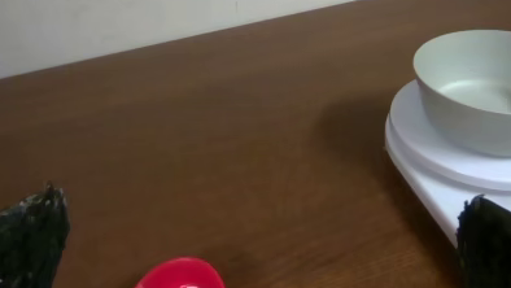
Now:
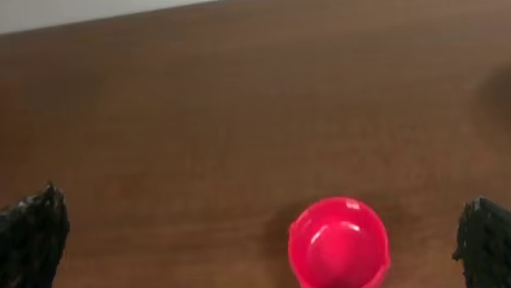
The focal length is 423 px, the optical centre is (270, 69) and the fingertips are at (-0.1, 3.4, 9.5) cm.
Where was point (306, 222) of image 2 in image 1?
out of view
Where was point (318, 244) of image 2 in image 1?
out of view
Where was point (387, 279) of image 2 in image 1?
out of view
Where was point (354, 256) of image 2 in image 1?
out of view
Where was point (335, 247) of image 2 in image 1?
out of view
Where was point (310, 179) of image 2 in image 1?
[159, 239]
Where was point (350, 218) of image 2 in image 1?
[189, 279]
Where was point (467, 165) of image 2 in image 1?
[305, 201]
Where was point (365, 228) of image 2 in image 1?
[205, 287]
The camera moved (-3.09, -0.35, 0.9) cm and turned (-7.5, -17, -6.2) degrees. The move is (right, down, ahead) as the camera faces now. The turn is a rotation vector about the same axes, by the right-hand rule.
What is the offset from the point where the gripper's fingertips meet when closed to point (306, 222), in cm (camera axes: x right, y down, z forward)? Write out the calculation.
In image 1: out of view, so can't triangulate
Estimated depth: about 26.4 cm
Right of the camera = (x - centre x) * depth / focal length = (306 - 270) * 26.4 / 423 = 2.2 cm
Down from the camera = (y - centre y) * depth / focal length = (222 - 69) * 26.4 / 423 = 9.5 cm
From the fingertips = (right, down, depth) - fingertips = (2.2, 9.5, 26.4) - (-0.1, 3.4, 9.5) = (2.3, 6.1, 16.9) cm
If I closed now, would that point be between the fingertips? no
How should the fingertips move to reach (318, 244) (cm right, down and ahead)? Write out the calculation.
In image 1: out of view, so can't triangulate
Estimated depth: about 26.6 cm
Right of the camera = (x - centre x) * depth / focal length = (318 - 270) * 26.6 / 423 = 3.0 cm
Down from the camera = (y - centre y) * depth / focal length = (244 - 69) * 26.6 / 423 = 11.0 cm
From the fingertips = (right, down, depth) - fingertips = (3.0, 11.0, 26.6) - (-0.1, 3.4, 9.5) = (3.1, 7.6, 17.1) cm
If I closed now, would that point be between the fingertips? no
